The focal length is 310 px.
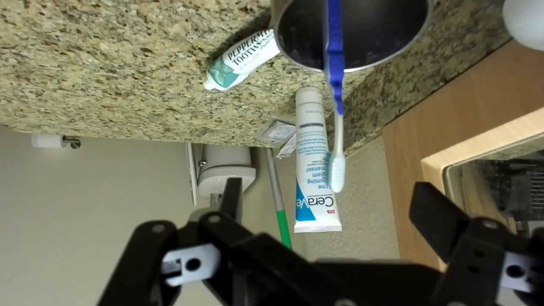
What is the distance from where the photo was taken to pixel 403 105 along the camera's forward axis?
34.1 centimetres

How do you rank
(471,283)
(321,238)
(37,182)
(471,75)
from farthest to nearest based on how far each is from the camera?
(37,182)
(321,238)
(471,75)
(471,283)

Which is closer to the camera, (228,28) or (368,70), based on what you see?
(228,28)

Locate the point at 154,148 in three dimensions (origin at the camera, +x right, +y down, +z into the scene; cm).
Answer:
(-66.3, -3.4, 177.0)

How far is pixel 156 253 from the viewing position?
0.307 feet

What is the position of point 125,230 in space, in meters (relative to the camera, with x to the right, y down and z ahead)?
(-0.767, 0.401, 1.631)

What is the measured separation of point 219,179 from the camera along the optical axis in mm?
1195

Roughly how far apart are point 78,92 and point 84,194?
4.664ft

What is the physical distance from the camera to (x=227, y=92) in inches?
17.62

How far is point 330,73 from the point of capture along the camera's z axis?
0.188 meters

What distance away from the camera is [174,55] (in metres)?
0.363

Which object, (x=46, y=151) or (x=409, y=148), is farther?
(x=46, y=151)

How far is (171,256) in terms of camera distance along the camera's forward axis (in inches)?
4.00

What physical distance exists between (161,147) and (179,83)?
1446 mm

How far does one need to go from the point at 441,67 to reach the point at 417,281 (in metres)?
0.258

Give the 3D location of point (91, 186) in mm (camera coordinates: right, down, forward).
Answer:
(-958, 169, 1654)

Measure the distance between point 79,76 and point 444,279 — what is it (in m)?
0.455

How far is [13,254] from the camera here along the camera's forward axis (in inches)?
59.26

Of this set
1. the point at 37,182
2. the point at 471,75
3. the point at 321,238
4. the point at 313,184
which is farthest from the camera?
the point at 37,182

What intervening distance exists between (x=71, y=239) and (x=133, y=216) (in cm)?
30.1

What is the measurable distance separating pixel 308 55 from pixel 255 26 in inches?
5.96

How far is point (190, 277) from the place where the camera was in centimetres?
11.3

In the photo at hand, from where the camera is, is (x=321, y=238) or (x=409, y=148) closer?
(x=409, y=148)
